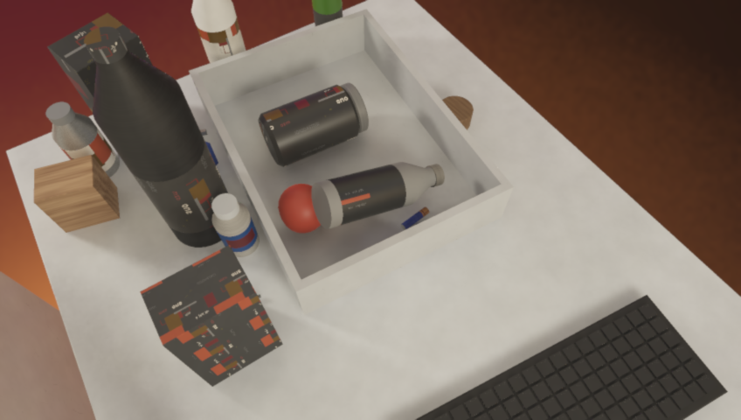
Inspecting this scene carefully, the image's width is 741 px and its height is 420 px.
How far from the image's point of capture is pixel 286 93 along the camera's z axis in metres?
0.827

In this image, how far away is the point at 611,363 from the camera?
58.2cm

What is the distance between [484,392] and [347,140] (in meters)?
0.393

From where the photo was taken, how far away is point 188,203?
0.594 m

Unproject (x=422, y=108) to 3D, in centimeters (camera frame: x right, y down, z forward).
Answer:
(7.9, -15.3, 76.3)

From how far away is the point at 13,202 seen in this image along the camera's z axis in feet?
5.021

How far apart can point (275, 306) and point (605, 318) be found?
0.406m

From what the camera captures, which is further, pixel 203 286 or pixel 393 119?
pixel 393 119

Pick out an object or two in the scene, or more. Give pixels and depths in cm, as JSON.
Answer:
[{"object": "battery", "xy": [415, 218], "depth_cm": 68.8}]

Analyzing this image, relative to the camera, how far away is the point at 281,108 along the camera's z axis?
2.305 ft

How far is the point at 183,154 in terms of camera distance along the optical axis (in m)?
0.537

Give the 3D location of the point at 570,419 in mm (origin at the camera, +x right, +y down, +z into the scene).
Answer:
(218, 229, 551)

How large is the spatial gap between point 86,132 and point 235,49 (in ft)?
0.821

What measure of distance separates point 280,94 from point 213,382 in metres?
0.461

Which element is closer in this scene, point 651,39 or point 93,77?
point 93,77

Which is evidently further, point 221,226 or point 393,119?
point 393,119

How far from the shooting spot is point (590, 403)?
1.826 feet

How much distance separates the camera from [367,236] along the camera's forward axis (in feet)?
2.248
